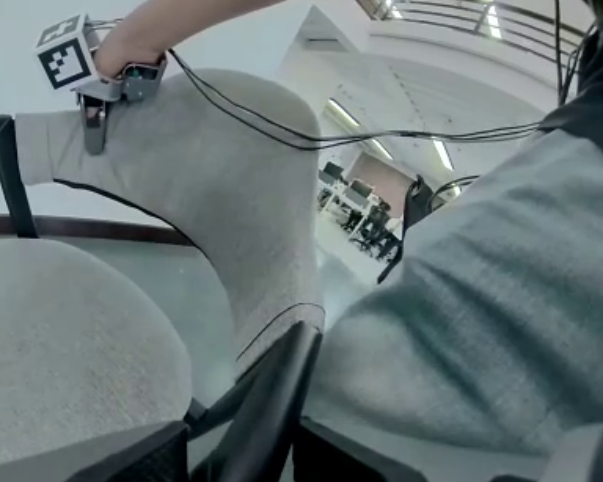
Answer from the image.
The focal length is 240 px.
Prompt: Work out how far the point at (222, 94) is from the camera's viewpoint.
Response: About 0.298 m

Prompt: What's the 3D distance the point at (222, 94) to the point at (379, 190)?
Response: About 6.040 m

Prompt: Between the point at (355, 195) and the point at (217, 123), what's the distance?
Response: About 5.736 m

Prompt: Of the point at (383, 113) and the point at (82, 124), which one is farther from the camera?
Response: The point at (383, 113)

